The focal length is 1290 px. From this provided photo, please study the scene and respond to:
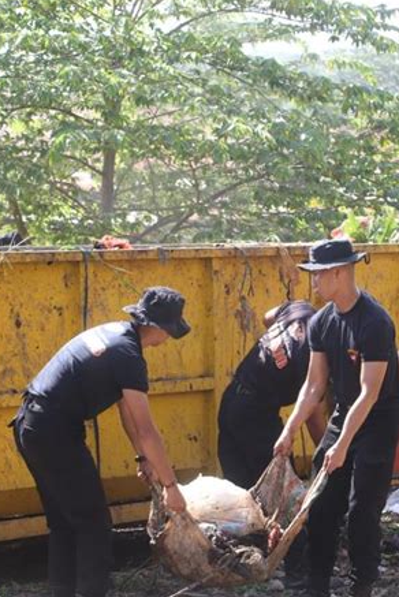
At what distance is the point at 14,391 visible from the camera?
6.67 metres

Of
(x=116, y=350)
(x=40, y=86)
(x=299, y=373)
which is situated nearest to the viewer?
(x=116, y=350)

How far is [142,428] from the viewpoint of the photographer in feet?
18.2

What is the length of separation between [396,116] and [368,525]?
7435mm

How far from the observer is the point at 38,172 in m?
11.7

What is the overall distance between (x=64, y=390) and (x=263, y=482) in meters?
1.23

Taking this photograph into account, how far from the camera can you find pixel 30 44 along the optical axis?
11.4m

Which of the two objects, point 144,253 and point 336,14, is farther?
point 336,14

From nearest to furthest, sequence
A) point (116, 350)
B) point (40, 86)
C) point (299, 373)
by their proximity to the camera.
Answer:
point (116, 350) < point (299, 373) < point (40, 86)

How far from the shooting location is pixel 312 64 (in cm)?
1561

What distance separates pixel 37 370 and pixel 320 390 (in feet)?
5.01

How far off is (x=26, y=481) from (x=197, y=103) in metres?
5.36

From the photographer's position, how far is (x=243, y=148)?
38.9 feet

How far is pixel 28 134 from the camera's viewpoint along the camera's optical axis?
11721 millimetres

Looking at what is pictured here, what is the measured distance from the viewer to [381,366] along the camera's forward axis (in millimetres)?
5985

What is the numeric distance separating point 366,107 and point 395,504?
216 inches

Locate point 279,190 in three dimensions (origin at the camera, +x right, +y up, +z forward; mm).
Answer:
(763, 1030, 12301)

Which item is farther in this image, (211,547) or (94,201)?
(94,201)

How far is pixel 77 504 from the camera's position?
5.72m

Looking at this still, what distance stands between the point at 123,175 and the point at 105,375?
7.61 meters

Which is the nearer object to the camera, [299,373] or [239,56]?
[299,373]

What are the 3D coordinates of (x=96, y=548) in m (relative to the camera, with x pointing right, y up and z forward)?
(-0.46, -1.12, 5.74)

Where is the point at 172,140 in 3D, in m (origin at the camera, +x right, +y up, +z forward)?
(-0.24, 1.41, 11.49)
